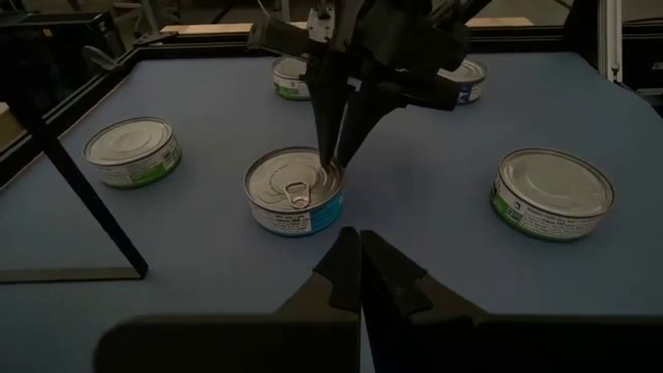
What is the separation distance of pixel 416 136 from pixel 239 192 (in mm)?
205

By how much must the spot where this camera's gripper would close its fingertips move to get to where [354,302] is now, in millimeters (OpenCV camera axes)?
(-6, 2, -47)

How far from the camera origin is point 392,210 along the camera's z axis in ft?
0.987

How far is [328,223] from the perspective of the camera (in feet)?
0.935

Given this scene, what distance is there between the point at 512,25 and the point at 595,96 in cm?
24.1

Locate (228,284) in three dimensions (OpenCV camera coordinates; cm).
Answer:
(-7.9, 7.1, 25.1)

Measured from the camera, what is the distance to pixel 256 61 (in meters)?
0.553

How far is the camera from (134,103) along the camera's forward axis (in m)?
0.465

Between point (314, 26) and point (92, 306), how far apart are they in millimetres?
550

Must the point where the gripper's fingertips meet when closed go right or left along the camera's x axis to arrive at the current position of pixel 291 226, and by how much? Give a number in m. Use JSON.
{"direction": "left", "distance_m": 0.044}

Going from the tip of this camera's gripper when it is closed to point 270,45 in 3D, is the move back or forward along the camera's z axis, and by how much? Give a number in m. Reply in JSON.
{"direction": "forward", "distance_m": 0.114}

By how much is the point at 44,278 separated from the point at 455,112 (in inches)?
17.44

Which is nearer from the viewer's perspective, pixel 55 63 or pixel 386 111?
pixel 386 111

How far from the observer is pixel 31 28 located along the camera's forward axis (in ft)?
6.057

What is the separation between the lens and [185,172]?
350 mm

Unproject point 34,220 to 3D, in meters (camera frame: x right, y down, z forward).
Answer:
(-0.276, 0.028, 0.306)

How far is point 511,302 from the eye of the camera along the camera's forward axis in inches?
9.19

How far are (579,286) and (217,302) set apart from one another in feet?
0.862

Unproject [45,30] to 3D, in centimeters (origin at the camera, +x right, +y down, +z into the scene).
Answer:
(-162.3, -89.3, 186.9)

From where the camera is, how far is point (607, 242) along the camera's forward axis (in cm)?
26.8

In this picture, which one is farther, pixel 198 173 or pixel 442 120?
pixel 442 120

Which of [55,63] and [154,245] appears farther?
[55,63]

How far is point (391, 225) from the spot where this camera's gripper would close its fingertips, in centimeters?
18.4

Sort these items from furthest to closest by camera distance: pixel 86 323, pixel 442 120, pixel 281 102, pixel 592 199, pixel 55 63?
pixel 55 63
pixel 281 102
pixel 442 120
pixel 592 199
pixel 86 323

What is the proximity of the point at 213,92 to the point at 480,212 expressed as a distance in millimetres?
386

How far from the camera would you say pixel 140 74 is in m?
0.535

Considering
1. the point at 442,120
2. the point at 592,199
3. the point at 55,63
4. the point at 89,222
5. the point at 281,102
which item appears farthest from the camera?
the point at 55,63
